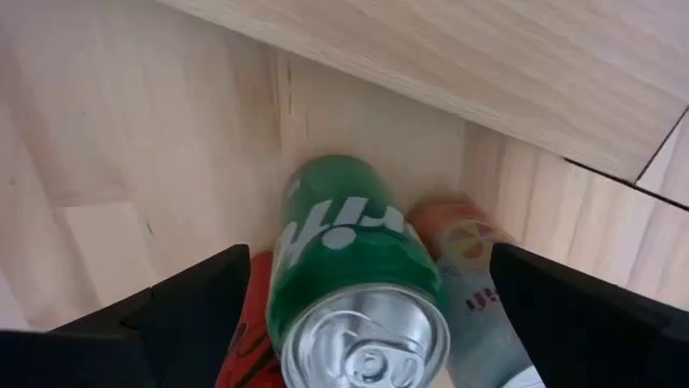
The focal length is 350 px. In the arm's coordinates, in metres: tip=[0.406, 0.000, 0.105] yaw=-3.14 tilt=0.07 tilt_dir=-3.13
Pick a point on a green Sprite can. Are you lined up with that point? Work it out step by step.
Green Sprite can: at (350, 264)
Where the gripper would land: (375, 255)
Gap right in the image ≈ -0.008 m
Gap up in the image ≈ 0.001 m
Image right, in the arm's axes = (cos(yaw), sin(yaw)) = (cos(-3.14), sin(-3.14)) = (-1.000, -0.002)
Image up, in the arm's axes = (-sin(yaw), cos(yaw)) = (0.002, -1.000)
Move = gap right * image right + gap up * image up = -0.008 * (-1.000, -0.002) + 0.001 * (0.002, -1.000) = (0.008, -0.001) m
New position = tip + move = (0.406, 0.000) + (0.008, -0.001) = (0.414, -0.001) m
Length of the move = sqrt(0.008^2 + (-0.001)^2) = 0.008 m
Lined up (within 0.02 m)? 0.008 < 0.02, so yes
